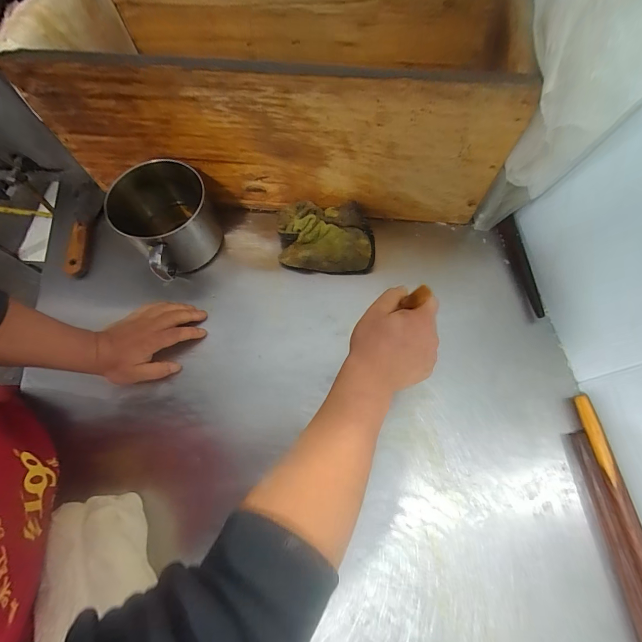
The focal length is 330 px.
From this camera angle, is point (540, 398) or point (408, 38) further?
point (408, 38)

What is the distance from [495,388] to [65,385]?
0.627 meters

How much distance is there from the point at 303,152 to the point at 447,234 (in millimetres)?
274

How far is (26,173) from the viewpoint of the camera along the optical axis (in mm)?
830

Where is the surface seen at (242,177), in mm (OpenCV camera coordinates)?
(-121, -222, 516)

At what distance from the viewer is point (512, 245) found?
545 mm

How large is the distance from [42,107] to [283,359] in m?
0.463

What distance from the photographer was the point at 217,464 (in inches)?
17.55

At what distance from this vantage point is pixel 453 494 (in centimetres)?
42.1

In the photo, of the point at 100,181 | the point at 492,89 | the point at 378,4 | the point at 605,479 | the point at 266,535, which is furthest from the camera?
the point at 100,181

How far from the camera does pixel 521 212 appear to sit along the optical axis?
1.684 feet

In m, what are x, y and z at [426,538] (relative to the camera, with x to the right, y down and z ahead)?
(0.128, 0.262, 0.401)

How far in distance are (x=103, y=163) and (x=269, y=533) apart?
579 mm

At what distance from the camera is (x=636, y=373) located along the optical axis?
0.433 meters

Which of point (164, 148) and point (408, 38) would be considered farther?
point (408, 38)

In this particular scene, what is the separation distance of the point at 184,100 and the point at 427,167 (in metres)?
0.329

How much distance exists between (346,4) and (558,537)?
746 mm

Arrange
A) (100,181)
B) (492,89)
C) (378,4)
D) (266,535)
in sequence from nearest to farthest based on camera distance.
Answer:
(266,535) < (492,89) < (378,4) < (100,181)

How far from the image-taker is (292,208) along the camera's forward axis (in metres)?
0.541

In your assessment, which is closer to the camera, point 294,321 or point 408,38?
point 294,321

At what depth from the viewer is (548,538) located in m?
0.403

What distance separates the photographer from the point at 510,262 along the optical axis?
1.780 ft

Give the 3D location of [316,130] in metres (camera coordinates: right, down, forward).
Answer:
(-0.006, -0.245, 0.429)
